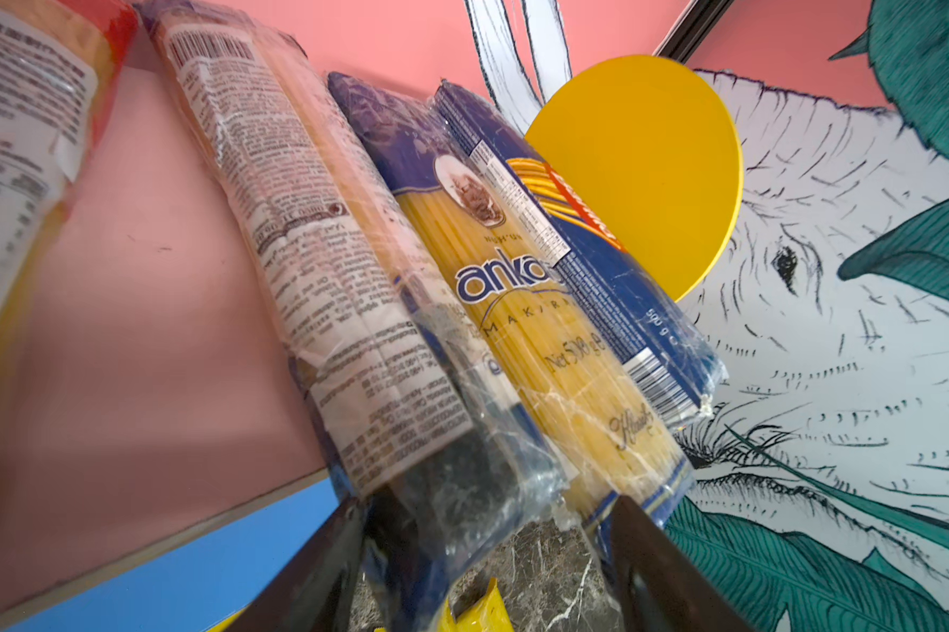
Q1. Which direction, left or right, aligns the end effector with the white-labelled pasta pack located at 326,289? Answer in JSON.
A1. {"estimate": "left"}

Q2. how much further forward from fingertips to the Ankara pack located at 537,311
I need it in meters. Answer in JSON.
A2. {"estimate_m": 0.081}

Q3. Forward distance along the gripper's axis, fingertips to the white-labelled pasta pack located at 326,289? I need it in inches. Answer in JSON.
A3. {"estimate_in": 1.6}

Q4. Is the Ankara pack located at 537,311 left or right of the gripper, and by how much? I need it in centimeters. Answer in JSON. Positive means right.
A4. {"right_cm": 2.3}

